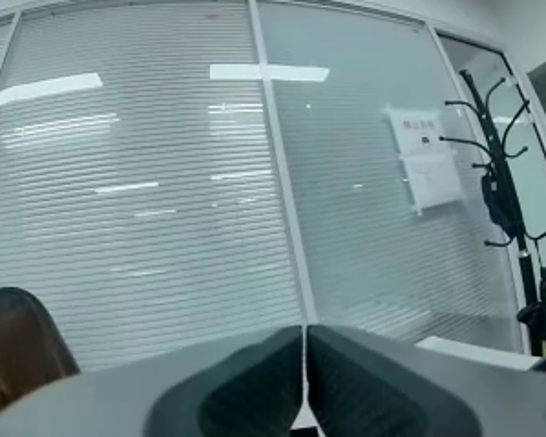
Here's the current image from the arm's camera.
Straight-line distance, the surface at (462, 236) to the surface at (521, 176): 81.3 centimetres.
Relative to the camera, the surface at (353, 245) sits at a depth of 93.7 centimetres.
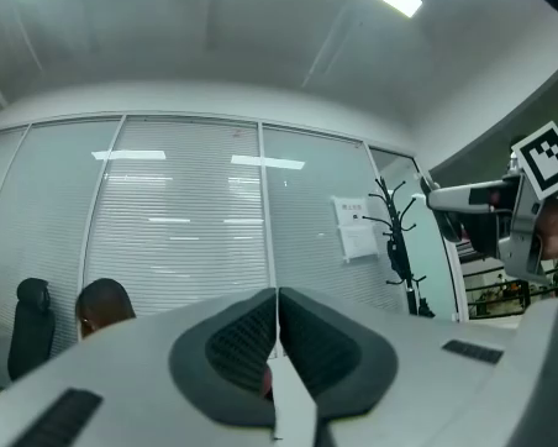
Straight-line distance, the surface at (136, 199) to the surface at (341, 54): 255.4 centimetres.
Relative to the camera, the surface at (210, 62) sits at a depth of 135.9 centimetres.
